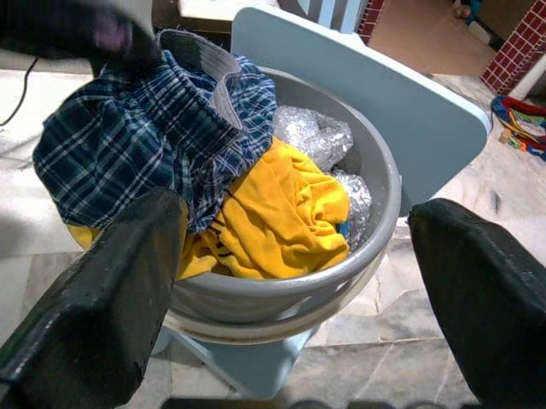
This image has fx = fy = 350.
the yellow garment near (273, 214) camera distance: 32.3 cm
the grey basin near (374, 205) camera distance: 38.6 cm
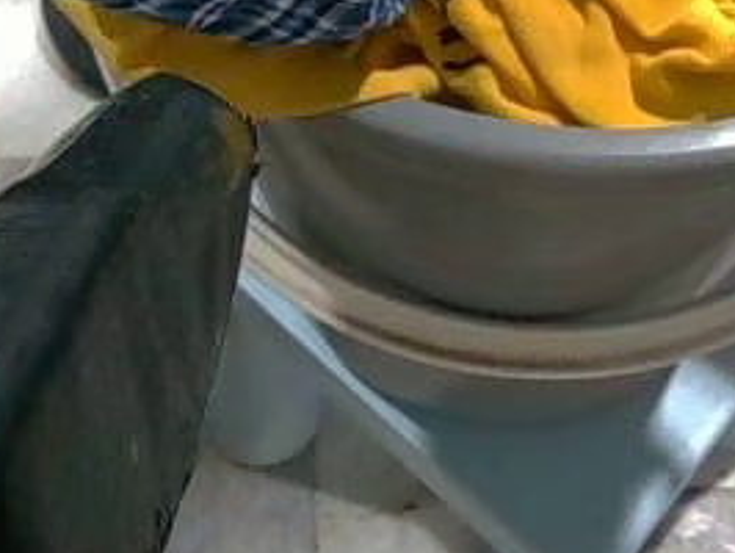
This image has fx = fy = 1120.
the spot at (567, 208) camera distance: 31.9 cm
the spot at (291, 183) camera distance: 39.5 cm
